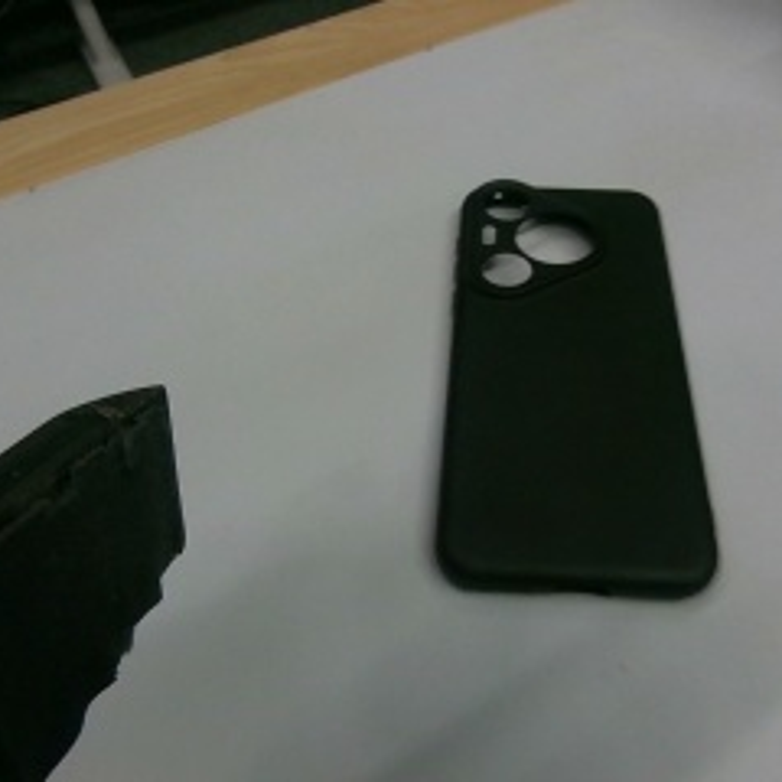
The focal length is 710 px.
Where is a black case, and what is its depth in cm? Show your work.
Location: (575, 392)
Edges: (447, 383), (688, 393)
Size in the image = √((688 − 447)² + (393 − 383)²) = 241 px
True size ≈ 7.6 cm
Depth = focal length × true size ÷ size in the image = 710 × 7.6 ÷ 241 = 22.4 cm
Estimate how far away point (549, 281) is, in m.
0.25
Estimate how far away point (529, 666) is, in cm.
18.3
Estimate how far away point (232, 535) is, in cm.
20.4
